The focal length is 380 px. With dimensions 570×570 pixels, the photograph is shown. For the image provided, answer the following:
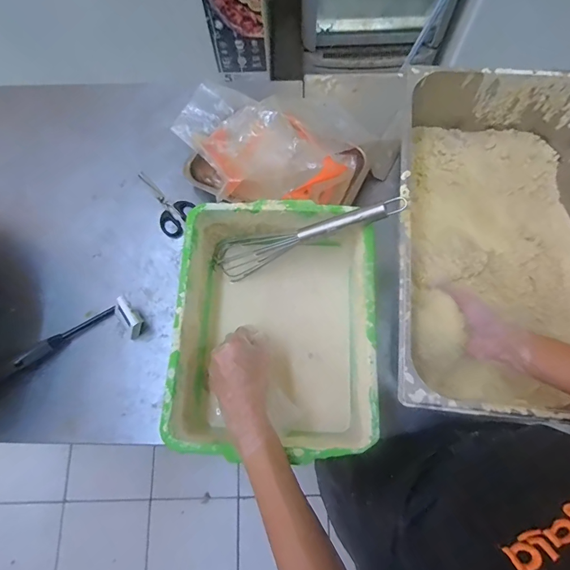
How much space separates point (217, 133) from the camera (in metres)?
0.661

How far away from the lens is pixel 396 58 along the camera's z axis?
1392 millimetres

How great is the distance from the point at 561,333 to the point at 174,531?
126.2cm

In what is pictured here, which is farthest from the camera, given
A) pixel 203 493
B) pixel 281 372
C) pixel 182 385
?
pixel 203 493

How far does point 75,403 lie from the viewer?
0.583m

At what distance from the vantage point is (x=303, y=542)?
15.10 inches

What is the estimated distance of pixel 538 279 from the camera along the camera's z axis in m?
0.596

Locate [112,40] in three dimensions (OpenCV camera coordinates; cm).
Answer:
(-51.0, -72.1, 113.3)

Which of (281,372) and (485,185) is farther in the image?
(485,185)

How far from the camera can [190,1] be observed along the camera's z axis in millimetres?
1129

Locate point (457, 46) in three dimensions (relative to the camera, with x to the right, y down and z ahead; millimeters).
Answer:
(610, -843, 1353)

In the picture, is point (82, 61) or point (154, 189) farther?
point (82, 61)

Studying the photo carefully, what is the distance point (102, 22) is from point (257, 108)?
0.788 metres

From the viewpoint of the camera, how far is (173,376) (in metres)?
0.495

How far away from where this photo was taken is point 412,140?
2.243 feet

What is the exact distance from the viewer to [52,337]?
2.023 ft

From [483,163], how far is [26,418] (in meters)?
0.839

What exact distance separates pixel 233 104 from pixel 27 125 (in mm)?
427

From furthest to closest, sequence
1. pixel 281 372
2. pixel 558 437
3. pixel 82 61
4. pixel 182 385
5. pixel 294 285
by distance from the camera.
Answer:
pixel 82 61
pixel 294 285
pixel 281 372
pixel 182 385
pixel 558 437

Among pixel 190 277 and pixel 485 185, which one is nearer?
pixel 190 277

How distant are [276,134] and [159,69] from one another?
0.830 m

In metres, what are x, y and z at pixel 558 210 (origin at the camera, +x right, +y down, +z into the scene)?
(0.459, -0.126, 0.643)

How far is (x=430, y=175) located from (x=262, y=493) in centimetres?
56.4
